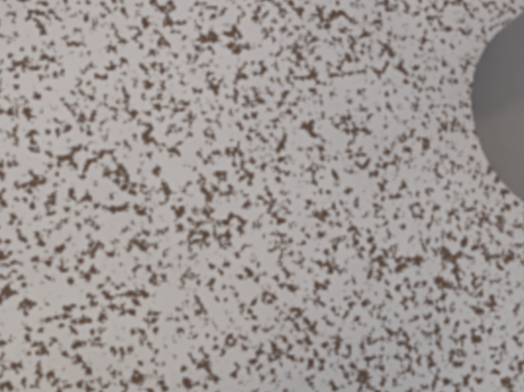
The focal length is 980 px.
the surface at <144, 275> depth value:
20.7 cm
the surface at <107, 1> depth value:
21.5 cm
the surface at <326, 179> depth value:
22.6 cm
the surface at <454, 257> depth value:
23.4 cm
